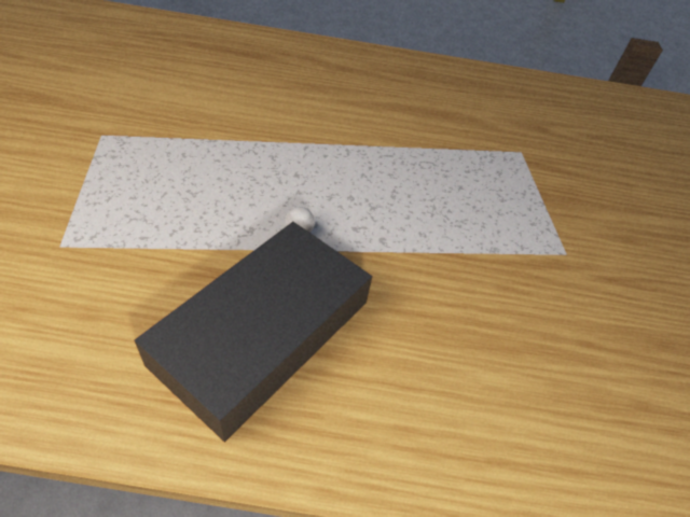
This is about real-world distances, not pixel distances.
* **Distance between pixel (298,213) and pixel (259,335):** 20.2 centimetres
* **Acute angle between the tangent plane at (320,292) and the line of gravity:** 90°
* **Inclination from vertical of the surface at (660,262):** 90°
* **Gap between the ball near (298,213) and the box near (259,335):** 1.6 centimetres
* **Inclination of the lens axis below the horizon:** 50°
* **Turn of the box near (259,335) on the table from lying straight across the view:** 51°
